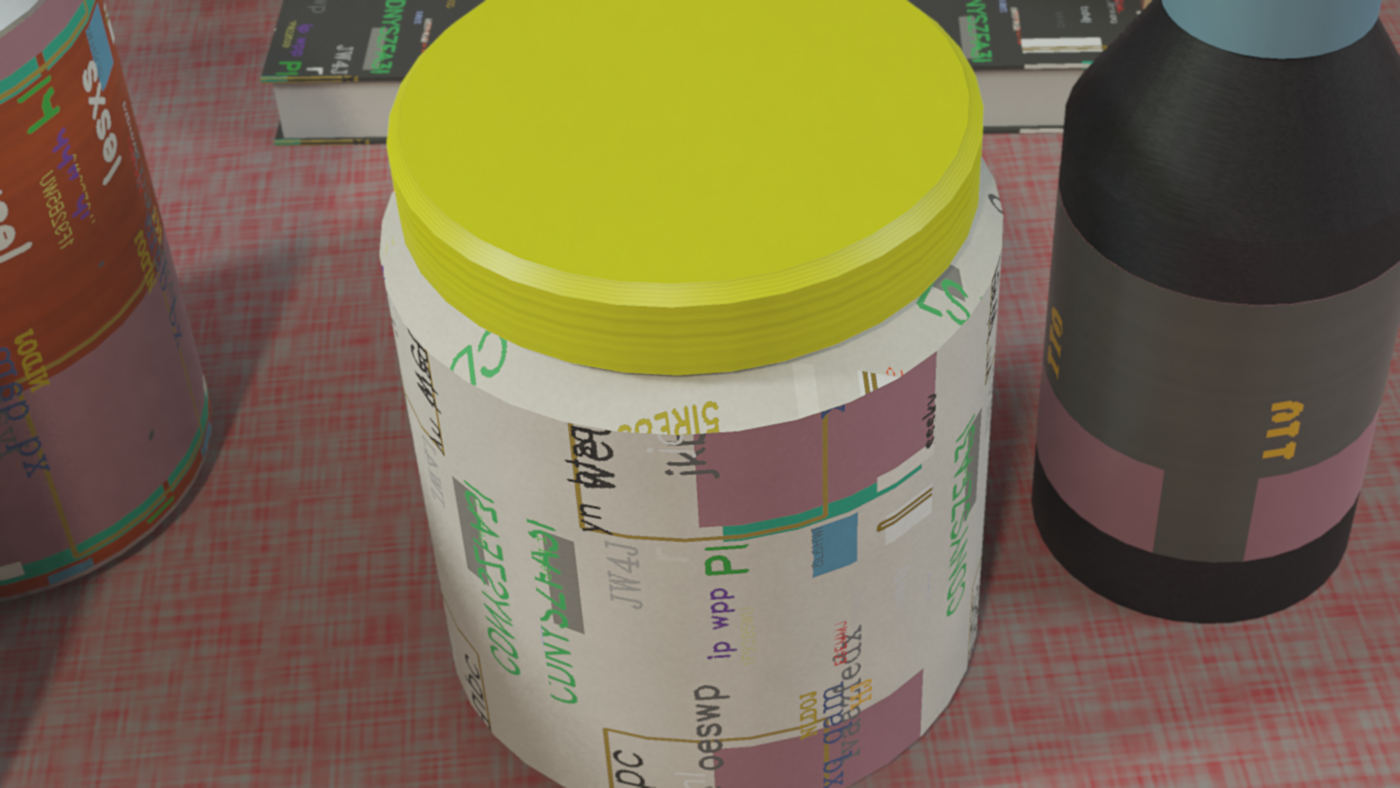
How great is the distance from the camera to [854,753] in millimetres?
329

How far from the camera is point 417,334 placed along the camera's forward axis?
0.29 meters

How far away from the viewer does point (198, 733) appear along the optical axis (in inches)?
13.94

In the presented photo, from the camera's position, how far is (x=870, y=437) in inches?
11.26

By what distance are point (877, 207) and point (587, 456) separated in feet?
0.16

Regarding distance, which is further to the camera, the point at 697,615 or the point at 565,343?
the point at 697,615

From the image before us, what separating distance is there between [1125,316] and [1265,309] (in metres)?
0.02

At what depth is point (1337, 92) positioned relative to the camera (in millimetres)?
304

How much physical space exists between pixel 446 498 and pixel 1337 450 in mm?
136

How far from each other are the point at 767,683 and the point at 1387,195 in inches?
4.32

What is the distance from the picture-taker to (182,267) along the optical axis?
1.440 ft

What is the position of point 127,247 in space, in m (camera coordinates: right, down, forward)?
(-0.091, -0.023, 0.353)

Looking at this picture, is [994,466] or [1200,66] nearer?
[1200,66]

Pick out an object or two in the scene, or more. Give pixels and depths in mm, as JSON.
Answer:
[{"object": "jar", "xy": [699, 377], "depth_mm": 277}]

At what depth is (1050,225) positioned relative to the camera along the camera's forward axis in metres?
0.44

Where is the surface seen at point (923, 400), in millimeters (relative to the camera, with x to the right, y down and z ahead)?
(29, 1, 289)

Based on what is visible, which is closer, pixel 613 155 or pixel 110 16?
pixel 613 155

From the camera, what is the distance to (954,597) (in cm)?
32.8
